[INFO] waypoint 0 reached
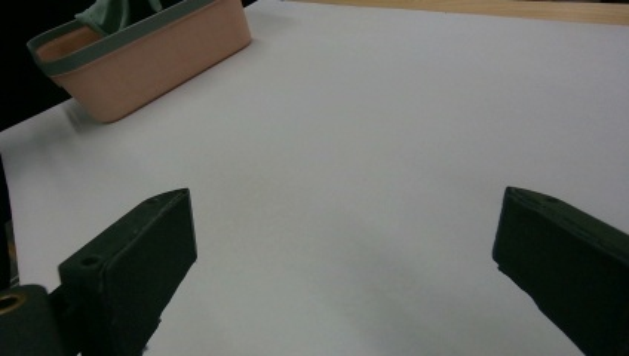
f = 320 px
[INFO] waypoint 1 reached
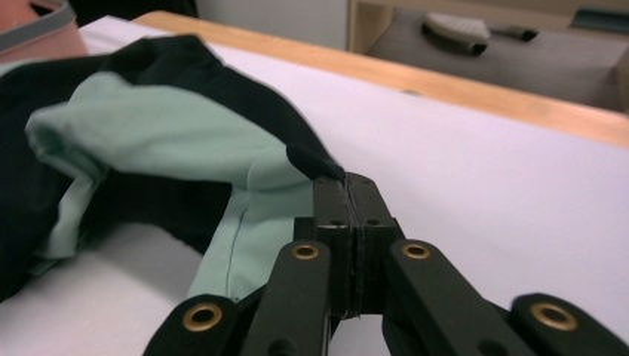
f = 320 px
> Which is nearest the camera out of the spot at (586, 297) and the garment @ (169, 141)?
the garment @ (169, 141)
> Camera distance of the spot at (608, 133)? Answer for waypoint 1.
347 mm
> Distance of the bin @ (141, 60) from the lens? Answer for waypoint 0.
386 mm
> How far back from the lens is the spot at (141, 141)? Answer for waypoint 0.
352 mm
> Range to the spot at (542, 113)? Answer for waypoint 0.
237 mm
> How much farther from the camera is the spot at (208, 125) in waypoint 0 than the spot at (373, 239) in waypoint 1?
263 mm
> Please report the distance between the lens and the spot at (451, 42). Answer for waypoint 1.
1735 mm
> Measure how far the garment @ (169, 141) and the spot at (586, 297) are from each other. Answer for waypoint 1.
284 mm
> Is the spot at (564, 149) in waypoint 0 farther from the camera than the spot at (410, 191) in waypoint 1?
no
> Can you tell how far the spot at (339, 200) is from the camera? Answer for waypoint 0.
226 mm
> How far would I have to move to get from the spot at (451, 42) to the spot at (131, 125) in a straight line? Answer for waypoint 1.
1914 mm
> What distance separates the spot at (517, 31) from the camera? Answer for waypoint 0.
323 mm
